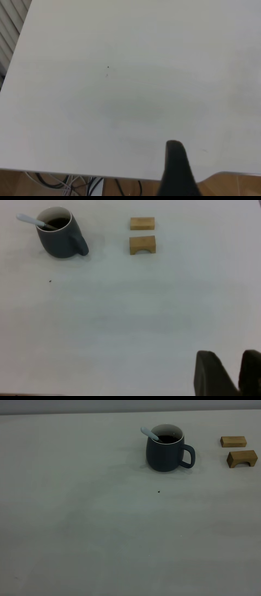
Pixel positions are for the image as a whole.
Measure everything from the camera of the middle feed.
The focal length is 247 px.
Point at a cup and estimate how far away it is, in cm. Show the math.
Location: (57, 239)
Endpoints: (41, 243), (78, 226)
Size in the image = √((78 − 41)² + (243 − 226)²) = 41 px
Real size ≈ 8.8 cm
Depth = focal length × real size / size in the image = 247 × 8.8 / 41 = 53.0 cm
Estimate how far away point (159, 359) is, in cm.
46.2
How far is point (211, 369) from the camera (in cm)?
10.3
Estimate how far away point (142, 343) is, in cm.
47.9
